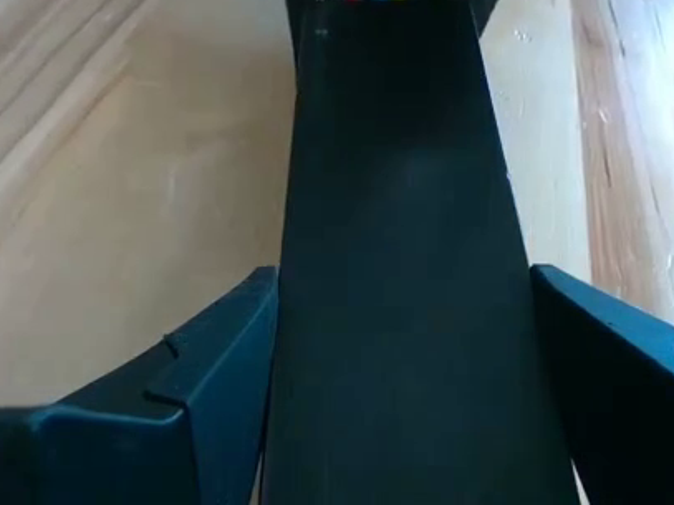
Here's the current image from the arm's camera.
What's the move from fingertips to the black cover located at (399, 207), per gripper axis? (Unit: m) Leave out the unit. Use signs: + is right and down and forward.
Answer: (-0.005, -0.018, 0.003)
